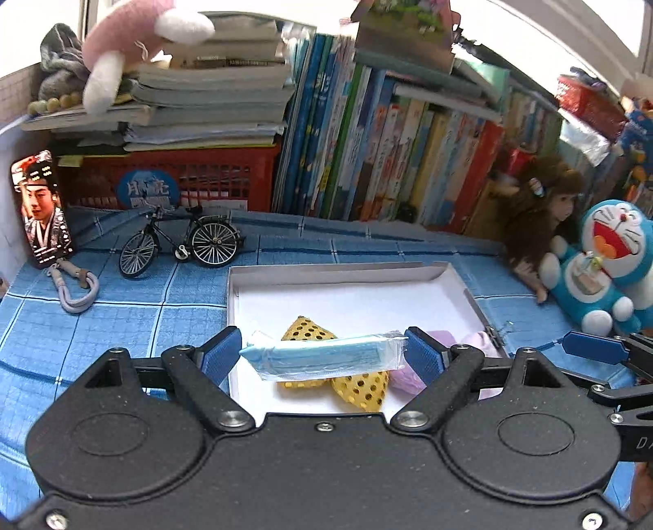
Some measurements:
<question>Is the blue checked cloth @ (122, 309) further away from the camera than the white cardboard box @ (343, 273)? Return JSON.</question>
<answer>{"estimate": false}</answer>
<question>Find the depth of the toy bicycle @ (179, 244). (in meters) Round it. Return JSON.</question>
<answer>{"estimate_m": 0.37}</answer>
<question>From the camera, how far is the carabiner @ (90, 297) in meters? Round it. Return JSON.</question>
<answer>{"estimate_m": 0.27}</answer>
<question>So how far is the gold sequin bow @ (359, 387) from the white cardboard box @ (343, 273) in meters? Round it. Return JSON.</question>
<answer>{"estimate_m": 0.16}</answer>
